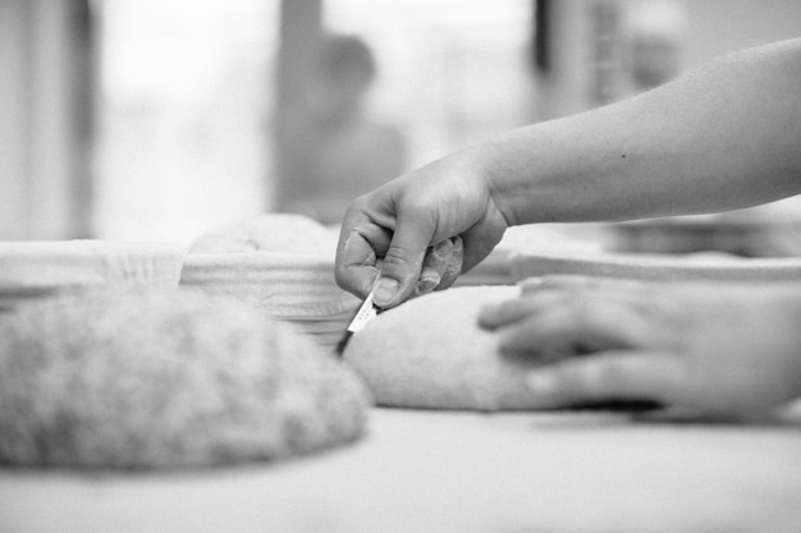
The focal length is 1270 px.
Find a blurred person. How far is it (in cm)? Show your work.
Position in the image: (339, 136)
Opposite edges: (328, 223), (352, 36)
Apparent size = √((352 − 328)² + (223 − 36)²) = 189 px
True size ≈ 60.9 cm
Distance from the camera = focal length × true size / apparent size = 1270 × 60.9 / 189 = 409.2 cm
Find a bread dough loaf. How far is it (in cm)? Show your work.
Position in the image: (440, 355)
Opposite edges: (348, 343), (532, 366)
Apparent size = √((532 − 348)² + (366 − 343)²) = 185 px
True size ≈ 12.6 cm
Distance from the camera = focal length × true size / apparent size = 1270 × 12.6 / 185 = 86.5 cm
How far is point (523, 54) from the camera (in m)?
4.40
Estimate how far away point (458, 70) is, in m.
4.50
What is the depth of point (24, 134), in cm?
476.8
